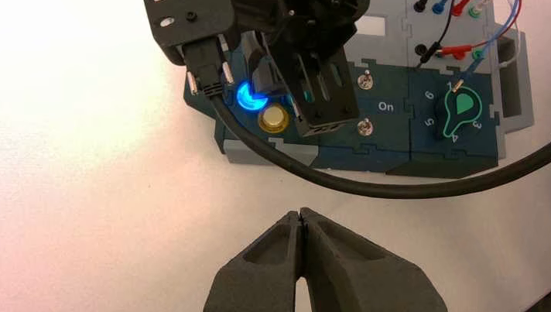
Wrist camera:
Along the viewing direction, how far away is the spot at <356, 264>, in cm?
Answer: 8.5 centimeters
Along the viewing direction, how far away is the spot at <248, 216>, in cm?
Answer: 41.6 centimeters
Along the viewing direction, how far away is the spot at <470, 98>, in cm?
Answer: 35.2 centimeters
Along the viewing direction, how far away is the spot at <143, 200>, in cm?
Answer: 41.3 centimeters
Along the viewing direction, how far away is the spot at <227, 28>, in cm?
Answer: 18.0 centimeters
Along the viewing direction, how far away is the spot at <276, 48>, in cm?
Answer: 23.5 centimeters
